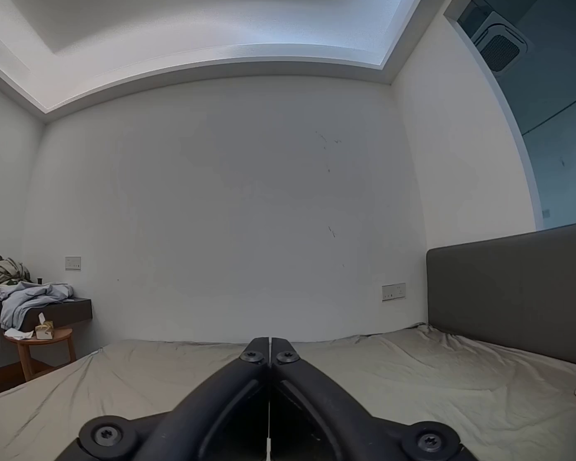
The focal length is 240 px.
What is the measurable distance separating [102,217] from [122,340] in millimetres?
841

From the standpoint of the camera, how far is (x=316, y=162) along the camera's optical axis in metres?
1.473

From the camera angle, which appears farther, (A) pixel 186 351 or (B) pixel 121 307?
(B) pixel 121 307

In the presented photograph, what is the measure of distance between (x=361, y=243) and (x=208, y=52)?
1.833m

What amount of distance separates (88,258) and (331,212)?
66.19 inches

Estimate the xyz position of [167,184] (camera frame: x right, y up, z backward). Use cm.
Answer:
(-76.8, 29.8, -136.5)

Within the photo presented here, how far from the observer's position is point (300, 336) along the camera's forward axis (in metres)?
1.293

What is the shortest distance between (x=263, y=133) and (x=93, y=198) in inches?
51.43

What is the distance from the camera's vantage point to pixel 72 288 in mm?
1184

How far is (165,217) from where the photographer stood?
133.2 centimetres

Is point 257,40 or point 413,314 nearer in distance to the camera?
point 413,314

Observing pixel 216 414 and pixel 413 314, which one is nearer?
pixel 216 414

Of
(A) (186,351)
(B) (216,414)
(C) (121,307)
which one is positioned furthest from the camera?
(C) (121,307)

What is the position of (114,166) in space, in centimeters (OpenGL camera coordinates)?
(-123.4, 46.7, -135.0)

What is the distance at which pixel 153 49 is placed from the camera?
1354 millimetres

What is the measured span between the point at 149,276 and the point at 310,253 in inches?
39.37

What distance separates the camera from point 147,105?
144.6 centimetres

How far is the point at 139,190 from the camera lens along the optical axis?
4.402 ft

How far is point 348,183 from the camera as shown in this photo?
146.9cm

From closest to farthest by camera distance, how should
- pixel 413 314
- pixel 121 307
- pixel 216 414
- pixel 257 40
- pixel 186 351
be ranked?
pixel 216 414, pixel 186 351, pixel 121 307, pixel 413 314, pixel 257 40

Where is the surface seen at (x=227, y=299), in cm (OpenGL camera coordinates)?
(-34.6, -40.1, -129.1)

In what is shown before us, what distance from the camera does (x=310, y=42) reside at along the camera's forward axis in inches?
61.99

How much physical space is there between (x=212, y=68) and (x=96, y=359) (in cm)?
198.5
